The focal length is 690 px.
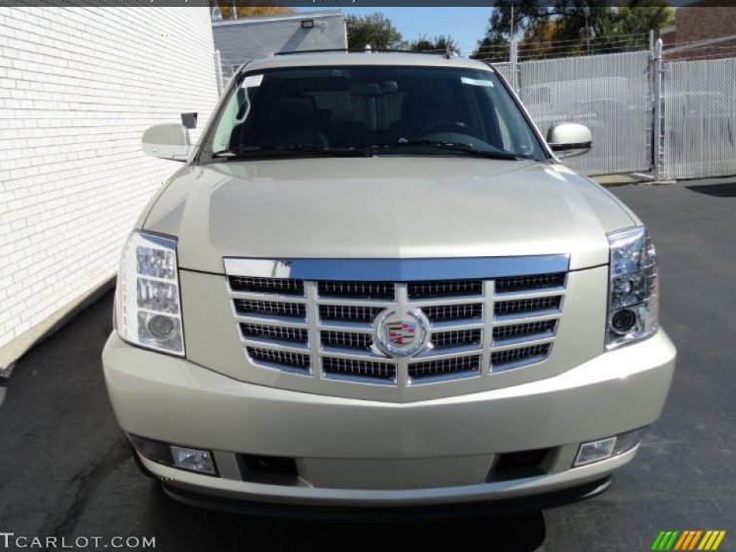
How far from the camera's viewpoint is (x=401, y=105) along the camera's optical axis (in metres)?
3.76

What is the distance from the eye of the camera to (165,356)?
2187 millimetres

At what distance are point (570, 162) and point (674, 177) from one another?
1.99m

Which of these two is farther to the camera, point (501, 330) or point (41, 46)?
point (41, 46)

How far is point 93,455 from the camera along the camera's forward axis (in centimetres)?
333

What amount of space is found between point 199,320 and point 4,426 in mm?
2227

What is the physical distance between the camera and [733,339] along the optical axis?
15.5 ft

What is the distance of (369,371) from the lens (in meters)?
2.07

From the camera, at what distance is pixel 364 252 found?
205 cm

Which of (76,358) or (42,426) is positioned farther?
(76,358)

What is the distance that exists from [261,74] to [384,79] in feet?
2.32

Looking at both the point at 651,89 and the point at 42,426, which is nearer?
the point at 42,426

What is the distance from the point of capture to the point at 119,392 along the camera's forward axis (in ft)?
7.27

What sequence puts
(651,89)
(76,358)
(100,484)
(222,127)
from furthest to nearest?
(651,89) > (76,358) > (222,127) > (100,484)

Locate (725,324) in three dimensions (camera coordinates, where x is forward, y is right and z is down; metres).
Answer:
(5.05, 2.61, 0.36)

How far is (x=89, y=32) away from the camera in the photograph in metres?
6.58

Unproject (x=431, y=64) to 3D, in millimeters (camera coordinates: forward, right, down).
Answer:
(3995, 365, -1225)

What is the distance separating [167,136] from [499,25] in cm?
5009

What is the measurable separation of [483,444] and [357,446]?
383 mm

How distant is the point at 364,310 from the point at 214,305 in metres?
0.47

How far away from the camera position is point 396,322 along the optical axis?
202cm

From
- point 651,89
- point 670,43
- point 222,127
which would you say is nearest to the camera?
point 222,127

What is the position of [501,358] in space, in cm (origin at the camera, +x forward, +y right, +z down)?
(213, 41, 25)
